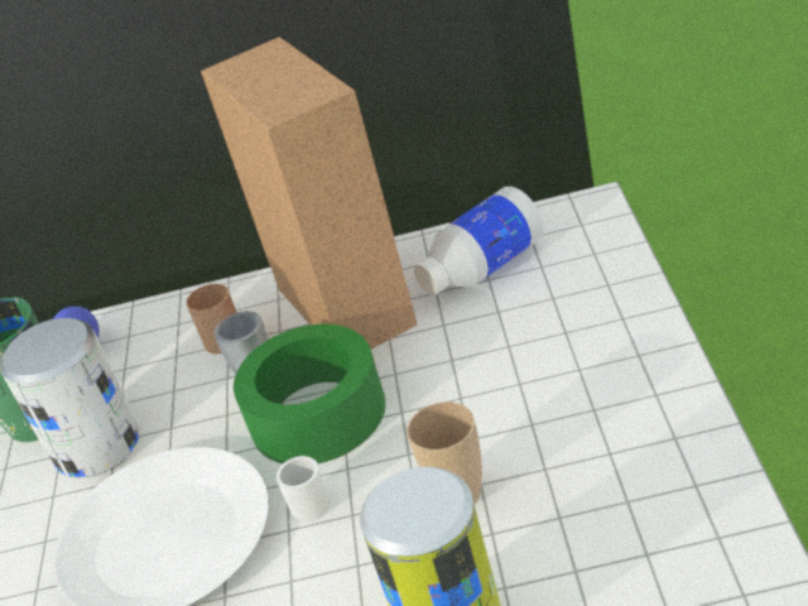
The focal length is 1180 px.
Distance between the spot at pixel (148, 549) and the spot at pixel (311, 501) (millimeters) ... 127
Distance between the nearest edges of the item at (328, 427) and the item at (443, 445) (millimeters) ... 76
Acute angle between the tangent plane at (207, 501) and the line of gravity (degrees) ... 90
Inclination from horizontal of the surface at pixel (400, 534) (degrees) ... 0
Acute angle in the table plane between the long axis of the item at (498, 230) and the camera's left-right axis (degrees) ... 40
